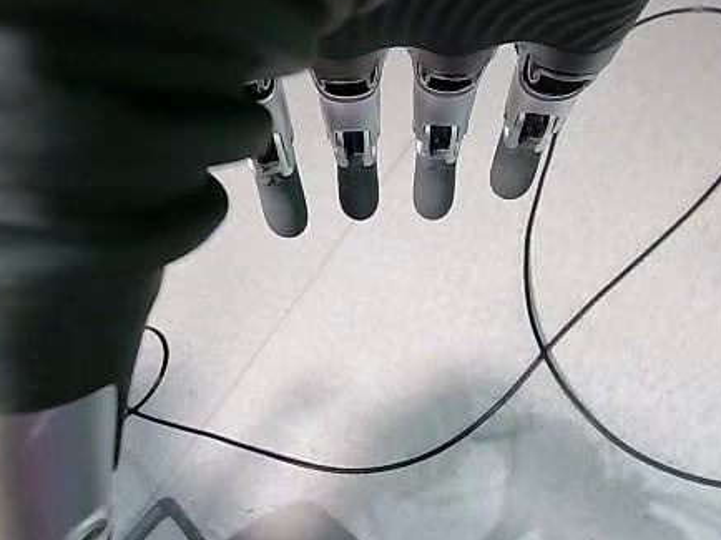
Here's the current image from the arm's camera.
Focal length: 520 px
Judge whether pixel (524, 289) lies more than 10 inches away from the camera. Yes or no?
Yes.

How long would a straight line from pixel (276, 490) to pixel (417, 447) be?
Around 16.3 centimeters, point to point.

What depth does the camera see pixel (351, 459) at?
It's about 51.3 centimeters away.

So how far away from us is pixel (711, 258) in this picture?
I'd say 45.1 centimeters.

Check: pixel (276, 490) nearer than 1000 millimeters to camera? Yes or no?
Yes.

